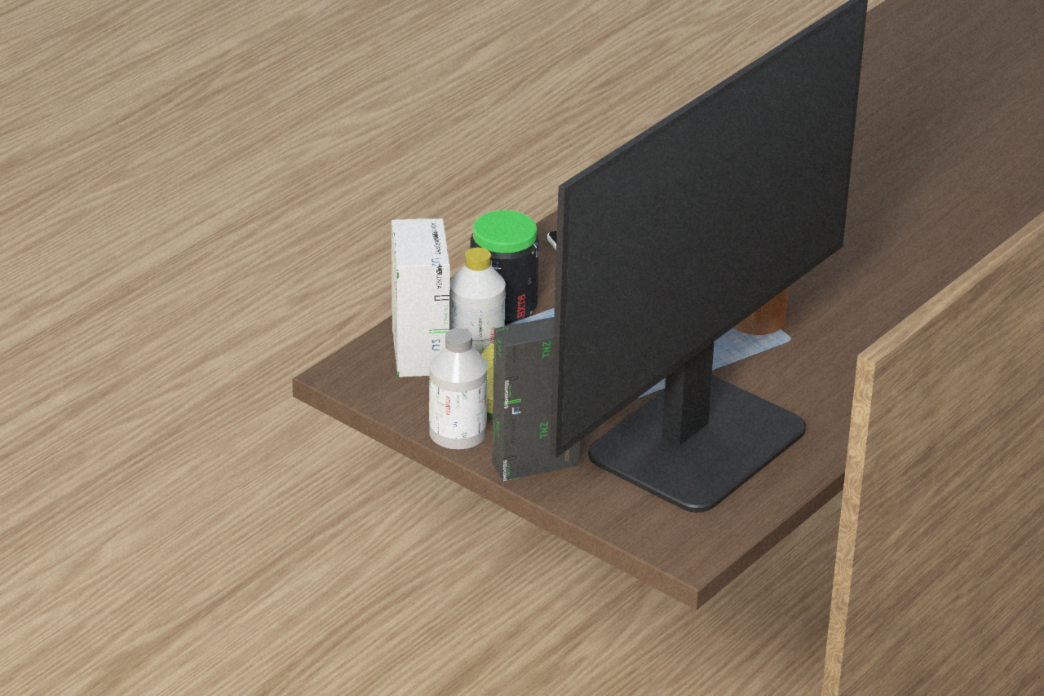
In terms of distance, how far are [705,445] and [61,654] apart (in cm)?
121.5

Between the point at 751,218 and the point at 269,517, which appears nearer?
the point at 751,218

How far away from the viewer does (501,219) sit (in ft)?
11.092

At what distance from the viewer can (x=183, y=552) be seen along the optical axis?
4.185 metres

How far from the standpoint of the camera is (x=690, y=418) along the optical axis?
319.0cm

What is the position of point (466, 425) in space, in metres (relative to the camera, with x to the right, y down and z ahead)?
(-0.063, 0.087, 3.180)

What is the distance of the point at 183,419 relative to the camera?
175.36 inches

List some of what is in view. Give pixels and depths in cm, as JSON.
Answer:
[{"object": "monitor", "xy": [701, 264], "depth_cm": 305.0}, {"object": "jar", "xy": [511, 257], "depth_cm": 334.8}]

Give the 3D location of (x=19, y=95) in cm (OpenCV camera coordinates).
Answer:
(-93.7, -47.0, 527.1)

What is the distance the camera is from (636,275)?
116.08 inches

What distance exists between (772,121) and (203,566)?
144.3 cm

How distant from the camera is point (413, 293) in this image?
3.244 metres

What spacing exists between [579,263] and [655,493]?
15.18 inches

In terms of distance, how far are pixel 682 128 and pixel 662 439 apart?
0.444m

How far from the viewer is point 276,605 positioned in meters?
4.090

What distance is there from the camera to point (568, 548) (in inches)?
165.76

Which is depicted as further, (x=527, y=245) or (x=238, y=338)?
(x=238, y=338)

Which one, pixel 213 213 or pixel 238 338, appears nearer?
pixel 238 338
